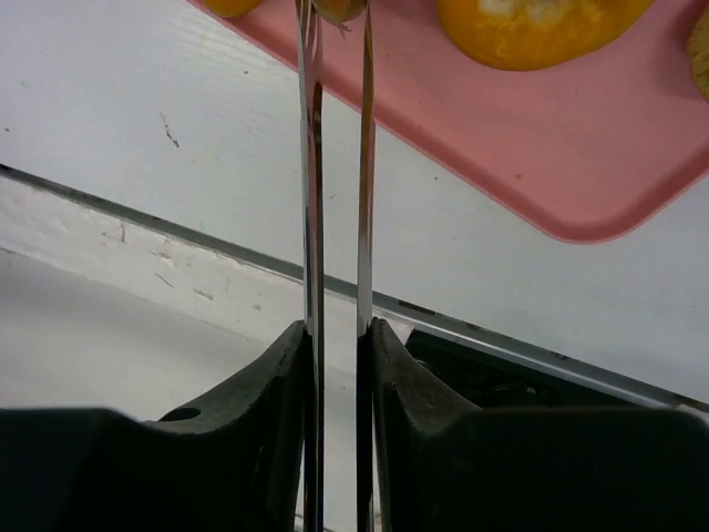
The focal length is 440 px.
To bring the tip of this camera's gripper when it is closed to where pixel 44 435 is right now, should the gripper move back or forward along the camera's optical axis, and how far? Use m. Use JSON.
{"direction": "back", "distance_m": 0.117}

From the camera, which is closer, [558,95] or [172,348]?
[558,95]

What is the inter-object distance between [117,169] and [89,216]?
62 millimetres

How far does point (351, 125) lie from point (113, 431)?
0.764 feet

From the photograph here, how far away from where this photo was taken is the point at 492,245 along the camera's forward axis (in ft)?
0.902

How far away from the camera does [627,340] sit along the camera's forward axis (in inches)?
11.64

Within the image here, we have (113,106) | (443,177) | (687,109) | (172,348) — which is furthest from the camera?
(172,348)

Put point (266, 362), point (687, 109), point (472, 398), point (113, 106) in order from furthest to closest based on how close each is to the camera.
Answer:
point (113, 106)
point (687, 109)
point (266, 362)
point (472, 398)

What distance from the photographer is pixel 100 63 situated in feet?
0.859

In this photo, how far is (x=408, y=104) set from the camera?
9.13 inches

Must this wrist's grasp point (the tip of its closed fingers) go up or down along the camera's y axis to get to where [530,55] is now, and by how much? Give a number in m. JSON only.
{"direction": "up", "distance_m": 0.104}

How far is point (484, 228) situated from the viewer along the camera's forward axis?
26.9cm

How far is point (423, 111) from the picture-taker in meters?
0.233

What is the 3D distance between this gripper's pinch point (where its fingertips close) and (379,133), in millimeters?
138

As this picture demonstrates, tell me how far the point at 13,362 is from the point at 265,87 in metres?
0.573

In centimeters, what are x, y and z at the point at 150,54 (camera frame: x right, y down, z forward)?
(-11.9, -12.4, 25.0)

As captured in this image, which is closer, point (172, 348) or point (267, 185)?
point (267, 185)

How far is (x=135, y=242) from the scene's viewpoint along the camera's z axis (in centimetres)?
35.0

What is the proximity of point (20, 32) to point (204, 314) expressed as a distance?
0.233 meters

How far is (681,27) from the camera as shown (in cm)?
18.4

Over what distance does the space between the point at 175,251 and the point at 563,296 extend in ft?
0.941

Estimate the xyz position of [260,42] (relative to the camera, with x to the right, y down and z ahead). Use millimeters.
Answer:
(-49, -116, 222)

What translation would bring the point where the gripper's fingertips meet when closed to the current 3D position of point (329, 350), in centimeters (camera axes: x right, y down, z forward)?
(-1.8, 5.1, 23.0)

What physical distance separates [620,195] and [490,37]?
0.398ft

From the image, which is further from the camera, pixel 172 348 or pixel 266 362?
pixel 172 348

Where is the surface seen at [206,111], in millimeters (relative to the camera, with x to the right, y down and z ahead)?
(-91, -96, 265)

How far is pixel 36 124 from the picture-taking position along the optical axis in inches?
11.94
